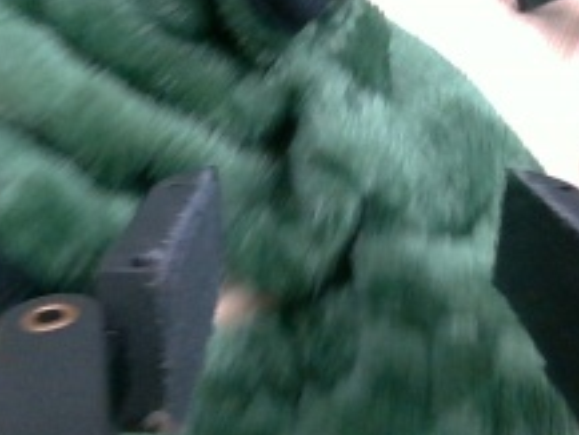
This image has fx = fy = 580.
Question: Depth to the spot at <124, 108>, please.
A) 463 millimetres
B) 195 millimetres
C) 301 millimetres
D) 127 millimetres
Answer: D

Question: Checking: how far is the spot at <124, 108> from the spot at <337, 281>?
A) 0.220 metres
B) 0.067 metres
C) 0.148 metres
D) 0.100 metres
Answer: B

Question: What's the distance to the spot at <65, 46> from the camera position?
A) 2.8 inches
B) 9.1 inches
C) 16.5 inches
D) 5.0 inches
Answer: D

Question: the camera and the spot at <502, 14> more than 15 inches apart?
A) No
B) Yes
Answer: A

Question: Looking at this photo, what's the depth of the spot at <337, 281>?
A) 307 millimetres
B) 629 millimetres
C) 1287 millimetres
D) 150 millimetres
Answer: D

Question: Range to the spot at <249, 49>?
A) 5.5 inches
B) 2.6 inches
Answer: A

